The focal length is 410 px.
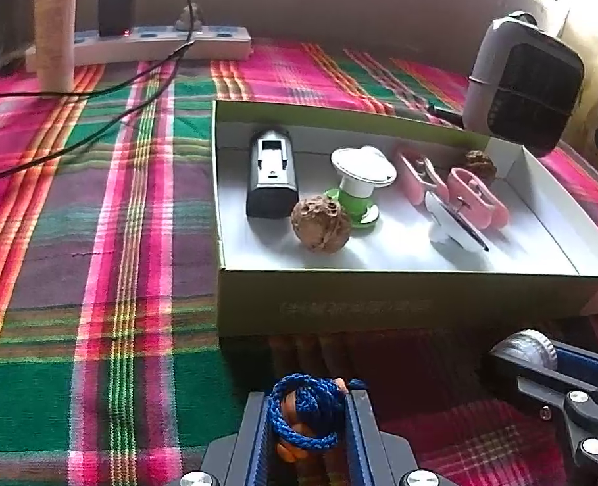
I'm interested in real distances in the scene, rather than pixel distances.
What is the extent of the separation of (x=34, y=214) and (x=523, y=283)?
9.69 inches

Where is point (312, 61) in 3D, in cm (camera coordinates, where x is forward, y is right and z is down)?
(46.6, 1.6, -22.5)

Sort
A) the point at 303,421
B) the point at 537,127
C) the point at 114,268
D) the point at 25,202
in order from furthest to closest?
1. the point at 537,127
2. the point at 25,202
3. the point at 114,268
4. the point at 303,421

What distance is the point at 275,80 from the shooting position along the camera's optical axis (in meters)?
0.38

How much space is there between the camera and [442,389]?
0.15 meters

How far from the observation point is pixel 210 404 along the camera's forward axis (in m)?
0.13

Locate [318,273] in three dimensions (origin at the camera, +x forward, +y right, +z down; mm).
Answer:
(134, 6, 10)

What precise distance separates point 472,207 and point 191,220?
17.0 centimetres

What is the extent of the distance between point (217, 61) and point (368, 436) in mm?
411

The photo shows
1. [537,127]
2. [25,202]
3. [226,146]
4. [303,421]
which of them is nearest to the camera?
[303,421]

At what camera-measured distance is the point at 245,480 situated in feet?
0.24

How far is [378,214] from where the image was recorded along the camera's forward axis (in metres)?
0.22

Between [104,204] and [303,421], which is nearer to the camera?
[303,421]

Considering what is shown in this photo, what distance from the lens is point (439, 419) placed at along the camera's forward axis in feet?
0.46

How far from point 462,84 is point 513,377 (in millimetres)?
552

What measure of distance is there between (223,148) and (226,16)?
0.42 meters

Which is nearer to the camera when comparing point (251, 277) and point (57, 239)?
point (251, 277)

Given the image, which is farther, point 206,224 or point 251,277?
point 206,224

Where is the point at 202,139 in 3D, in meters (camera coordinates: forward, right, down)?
(0.262, -0.064, -0.071)

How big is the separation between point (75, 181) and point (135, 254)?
79mm

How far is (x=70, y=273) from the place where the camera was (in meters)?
0.16

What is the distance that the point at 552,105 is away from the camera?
1.081 feet

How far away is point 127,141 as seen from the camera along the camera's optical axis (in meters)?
0.25
